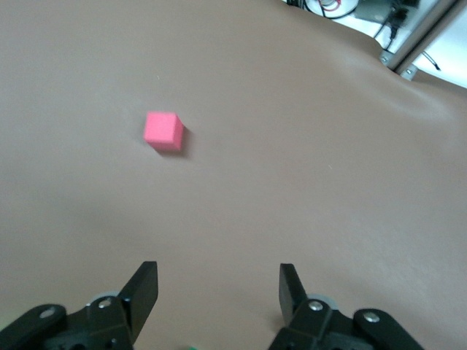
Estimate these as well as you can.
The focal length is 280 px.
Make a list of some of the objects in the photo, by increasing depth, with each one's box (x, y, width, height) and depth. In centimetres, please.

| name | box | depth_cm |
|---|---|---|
| metal bar | [387, 0, 80, 74] | 43.7 |
| pink cube | [144, 112, 40, 39] | 55.7 |

